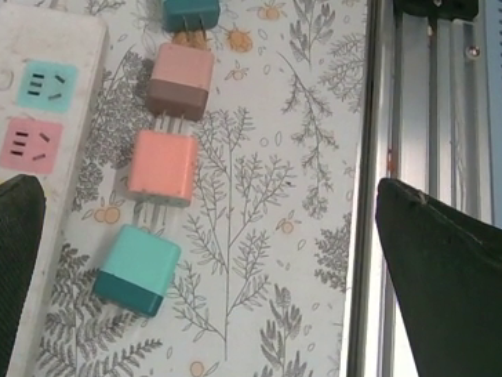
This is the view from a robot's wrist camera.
Suppose the white power strip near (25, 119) gets towed away from the teal plug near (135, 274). Which side of the white power strip is at the front, left or right? Format: JSON Answer: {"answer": "left"}
In the camera's image, would moving the white power strip straight to the left head it toward the teal plug? Format: JSON Answer: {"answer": "no"}
